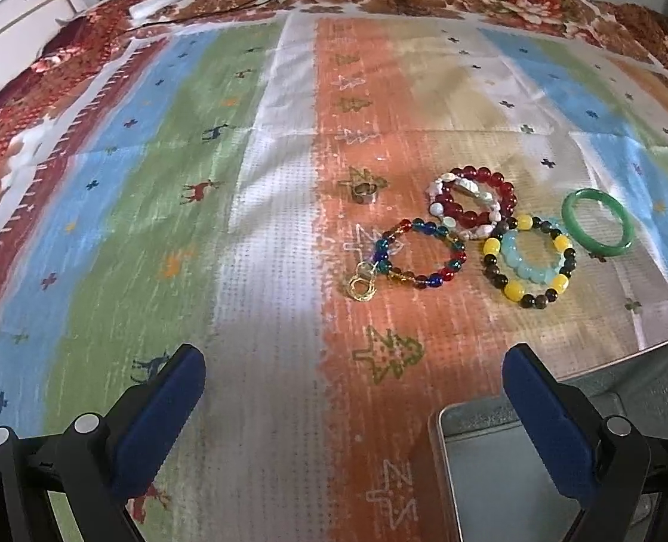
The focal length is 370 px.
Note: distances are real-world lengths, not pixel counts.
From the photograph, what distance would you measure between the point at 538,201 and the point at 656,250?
0.135 m

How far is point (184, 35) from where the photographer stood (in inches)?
22.52

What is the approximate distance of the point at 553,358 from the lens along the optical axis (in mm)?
198

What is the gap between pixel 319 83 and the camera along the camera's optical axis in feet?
1.354

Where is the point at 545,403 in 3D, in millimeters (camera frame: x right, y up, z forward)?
(54, -35, 79)

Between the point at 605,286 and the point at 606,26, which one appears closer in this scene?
the point at 605,286

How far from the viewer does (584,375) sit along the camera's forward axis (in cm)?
12.7

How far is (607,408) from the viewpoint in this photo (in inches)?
6.50

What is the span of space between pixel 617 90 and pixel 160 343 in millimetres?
761

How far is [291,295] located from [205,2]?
842 millimetres

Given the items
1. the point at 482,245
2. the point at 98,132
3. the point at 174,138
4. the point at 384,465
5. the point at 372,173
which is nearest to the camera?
the point at 384,465

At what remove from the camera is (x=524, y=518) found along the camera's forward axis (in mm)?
140

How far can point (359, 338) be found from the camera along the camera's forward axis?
0.710ft

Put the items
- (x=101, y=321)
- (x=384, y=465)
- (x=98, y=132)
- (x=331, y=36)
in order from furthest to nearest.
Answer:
(x=331, y=36) → (x=98, y=132) → (x=101, y=321) → (x=384, y=465)

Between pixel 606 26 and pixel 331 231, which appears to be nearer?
pixel 331 231

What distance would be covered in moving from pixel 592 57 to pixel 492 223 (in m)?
0.676

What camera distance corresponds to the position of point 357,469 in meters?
0.169

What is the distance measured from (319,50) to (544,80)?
34.9 cm

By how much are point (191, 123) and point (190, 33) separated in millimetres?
391

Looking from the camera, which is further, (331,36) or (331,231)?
(331,36)

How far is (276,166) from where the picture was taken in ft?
1.024

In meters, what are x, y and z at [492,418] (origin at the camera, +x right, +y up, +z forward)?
(0.075, -0.072, 0.155)

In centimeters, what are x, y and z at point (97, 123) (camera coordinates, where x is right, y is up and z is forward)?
(-32.2, 19.0, 38.8)
